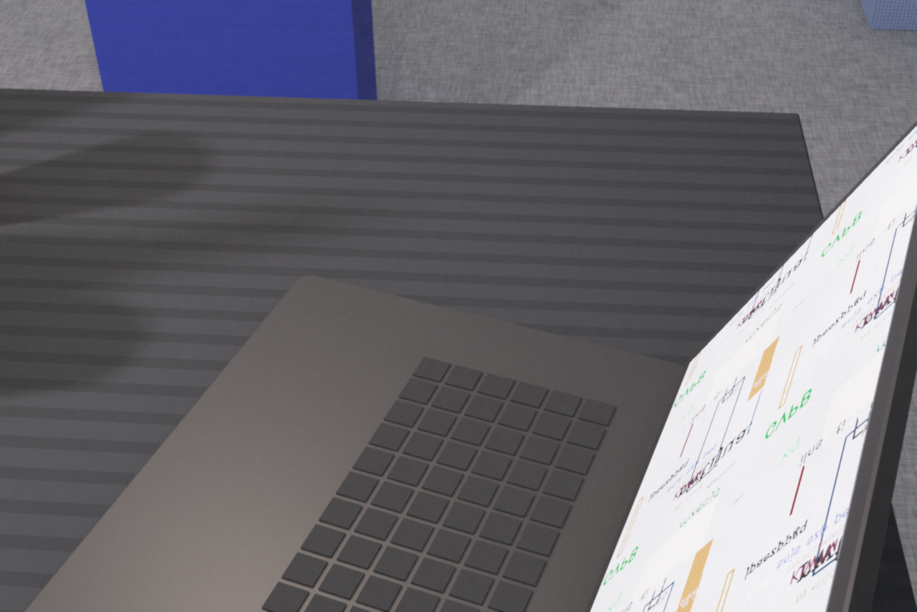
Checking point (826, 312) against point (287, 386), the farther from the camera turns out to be point (287, 386).
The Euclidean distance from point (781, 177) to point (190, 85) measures 151.0 cm.
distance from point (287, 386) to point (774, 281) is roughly 26.4 cm
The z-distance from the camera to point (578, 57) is 288.8 cm.
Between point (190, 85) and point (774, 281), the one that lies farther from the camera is point (190, 85).
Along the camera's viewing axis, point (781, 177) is 88.5 cm out.
